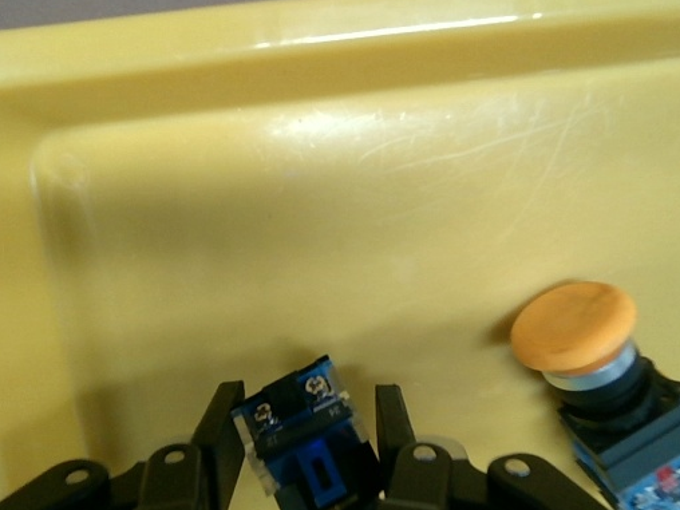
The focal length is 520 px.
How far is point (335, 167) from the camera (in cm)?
16.7
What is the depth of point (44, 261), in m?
0.164
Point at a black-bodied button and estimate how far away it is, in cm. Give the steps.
Location: (311, 441)
Opposite edges: (259, 477), (362, 430)
Size in pixels = √((362 − 259)² + (477 − 430)²) = 113 px
Actual size ≈ 2.9 cm
Depth = focal length × actual size ÷ size in pixels = 520 × 2.9 ÷ 113 = 13.3 cm
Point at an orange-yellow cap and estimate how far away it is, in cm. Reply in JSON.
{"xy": [595, 363], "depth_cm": 15.0}
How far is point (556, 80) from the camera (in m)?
0.168
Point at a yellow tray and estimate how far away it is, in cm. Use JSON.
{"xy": [315, 166], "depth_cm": 16.7}
